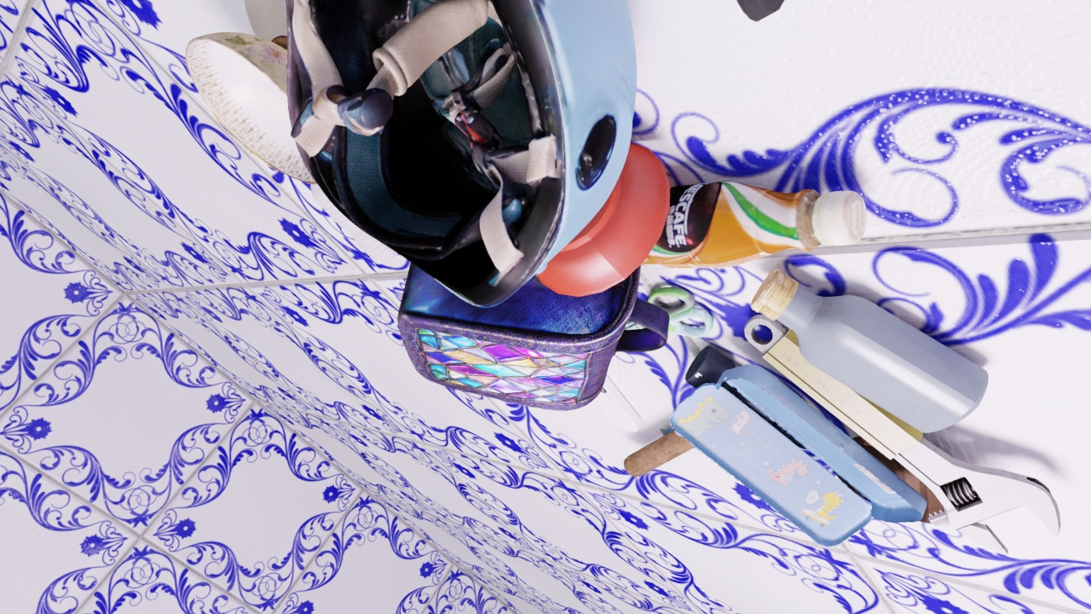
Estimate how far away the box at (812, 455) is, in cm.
69.7
